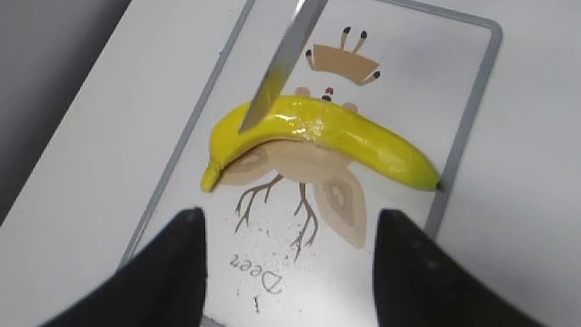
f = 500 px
How far forward of the tool tip is the banana, along the tool axis? [cm] Round it. Just the number. Answer: 25
The banana right of the gripper? (yes/no) Answer: Yes.
